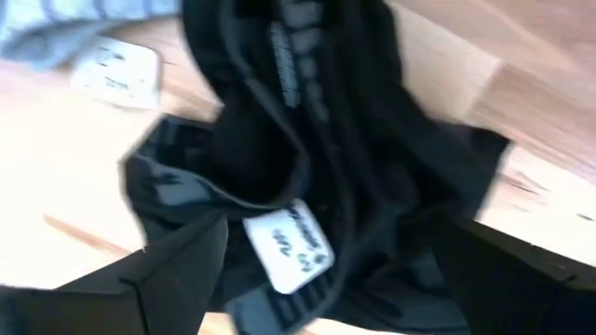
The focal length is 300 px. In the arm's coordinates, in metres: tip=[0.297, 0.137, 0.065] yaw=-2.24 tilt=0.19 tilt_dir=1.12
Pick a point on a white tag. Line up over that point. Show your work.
White tag: at (291, 243)
Spot straight below the gripper: (338, 190)
Gap right in the picture: about -0.024 m
Gap up in the picture: about -0.038 m
Picture right, in the arm's axes = (cos(yaw), sin(yaw)) = (cos(-2.24), sin(-2.24)) = (-0.620, -0.784)
Picture up, in the arm's axes = (-sin(yaw), cos(yaw)) = (0.784, -0.620)
Move = gap right * picture right + gap up * picture up = -0.024 * (-0.620, -0.784) + (-0.038) * (0.784, -0.620) = (-0.015, 0.042) m
Goal = tip + move = (0.297, 0.137) + (-0.015, 0.042) = (0.282, 0.179) m
Distance to move = sqrt((-0.015)^2 + 0.042^2) = 0.045 m
Already lined up (within 0.02 m)? 0.045 >= 0.02, so no
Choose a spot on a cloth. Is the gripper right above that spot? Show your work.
Cloth: at (48, 27)
Spot straight below the gripper: (338, 190)
Gap right in the picture: about -0.148 m
Gap up in the picture: about 0.065 m
Picture right, in the arm's axes = (cos(yaw), sin(yaw)) = (cos(-2.24), sin(-2.24)) = (-0.620, -0.784)
Picture up, in the arm's axes = (-sin(yaw), cos(yaw)) = (0.784, -0.620)
Move = gap right * picture right + gap up * picture up = -0.148 * (-0.620, -0.784) + 0.065 * (0.784, -0.620) = (0.143, 0.076) m
Goal = tip + move = (0.297, 0.137) + (0.143, 0.076) = (0.440, 0.213) m
Distance to move = sqrt(0.143^2 + 0.076^2) = 0.162 m
Lined up (within 0.02 m)? 0.162 >= 0.02, so no
